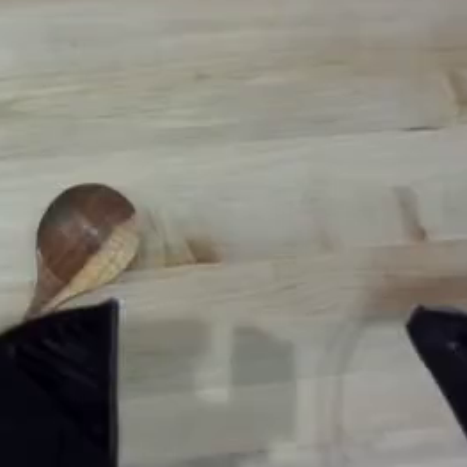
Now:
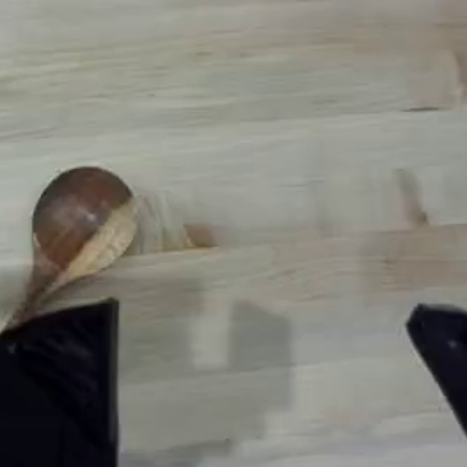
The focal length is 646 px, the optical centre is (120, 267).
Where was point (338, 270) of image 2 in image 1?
[339, 285]
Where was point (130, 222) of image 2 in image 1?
[133, 237]
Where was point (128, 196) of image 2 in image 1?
[131, 212]
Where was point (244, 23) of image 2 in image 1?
[243, 47]
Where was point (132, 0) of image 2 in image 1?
[134, 26]
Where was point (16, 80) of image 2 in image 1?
[22, 101]
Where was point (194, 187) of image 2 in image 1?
[196, 203]
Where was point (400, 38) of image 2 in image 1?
[395, 60]
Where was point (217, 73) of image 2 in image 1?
[217, 94]
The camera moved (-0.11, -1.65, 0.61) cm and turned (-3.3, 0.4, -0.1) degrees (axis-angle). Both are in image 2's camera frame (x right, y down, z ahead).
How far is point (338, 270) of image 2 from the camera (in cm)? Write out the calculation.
Match in image 1: (339, 285)
Lens distortion: small
With the camera's turn undone = (339, 285) rotated by (3.3, -0.4, 0.1) degrees = (334, 248)
Parallax in y = 248 − 270 = -22 px
Pixels from centre = 248 − 267 = -19 px
Depth = (focal length × move down − pixels from centre × move ahead) / parallax = (646 × (-1.65) − (-19) × 0.61) / (-22) = (-1065.9 − (-11.59)) / (-22) = -1054.31 / (-22) = 47.9 cm
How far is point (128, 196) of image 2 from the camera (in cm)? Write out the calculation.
Match in image 1: (131, 212)
Lens distortion: small
With the camera's turn undone = (131, 212) rotated by (3.3, -0.4, 0.1) degrees = (127, 174)
Parallax in y = 174 − 196 = -22 px
Pixels from centre = 174 − 267 = -93 px
Depth = (focal length × move down − pixels from centre × move ahead) / parallax = (646 × (-1.65) − (-93) × 0.61) / (-22) = (-1065.9 − (-56.73)) / (-22) = -1009.17 / (-22) = 45.9 cm
